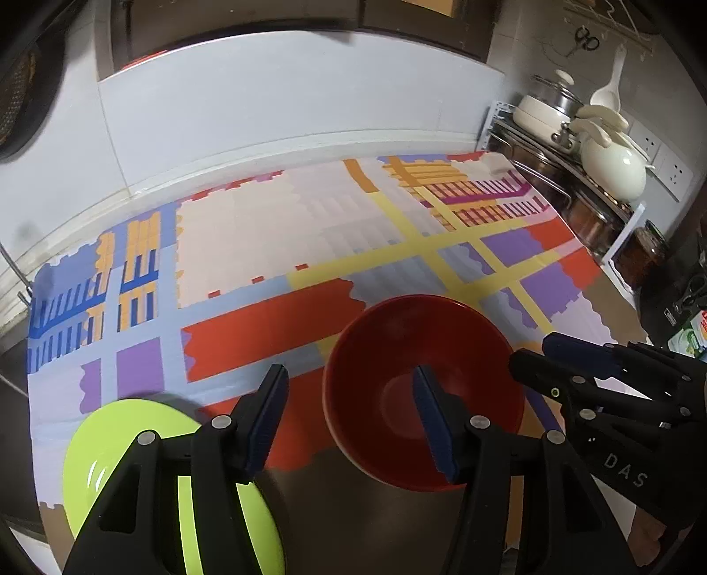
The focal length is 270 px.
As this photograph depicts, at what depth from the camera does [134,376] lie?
187 mm

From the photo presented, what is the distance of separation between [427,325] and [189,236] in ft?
0.975

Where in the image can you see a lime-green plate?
[111, 465]

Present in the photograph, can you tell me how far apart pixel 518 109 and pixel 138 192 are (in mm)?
720

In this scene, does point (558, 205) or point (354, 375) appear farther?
point (558, 205)

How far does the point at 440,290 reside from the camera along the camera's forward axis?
0.276 m

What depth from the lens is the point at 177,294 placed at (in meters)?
0.244

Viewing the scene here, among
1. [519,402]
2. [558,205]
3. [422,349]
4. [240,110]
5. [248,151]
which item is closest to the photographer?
[519,402]

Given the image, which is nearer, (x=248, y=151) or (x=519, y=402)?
(x=519, y=402)

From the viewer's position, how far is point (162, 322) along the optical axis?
0.224 metres

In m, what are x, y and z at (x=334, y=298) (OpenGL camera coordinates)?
(-0.015, 0.002, -0.259)

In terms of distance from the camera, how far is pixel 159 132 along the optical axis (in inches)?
9.62

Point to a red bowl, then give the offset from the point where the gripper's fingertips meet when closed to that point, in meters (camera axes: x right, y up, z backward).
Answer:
(398, 354), offset (0.033, -0.002, -0.050)

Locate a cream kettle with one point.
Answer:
(614, 164)

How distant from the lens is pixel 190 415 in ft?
0.584

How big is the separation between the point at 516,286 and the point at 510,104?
18.50 inches

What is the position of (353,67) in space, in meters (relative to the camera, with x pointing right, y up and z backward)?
(0.005, 0.348, -0.294)

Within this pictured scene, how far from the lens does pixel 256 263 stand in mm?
276

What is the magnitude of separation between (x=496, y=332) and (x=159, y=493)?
188 mm

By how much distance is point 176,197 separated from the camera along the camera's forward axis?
0.321 meters
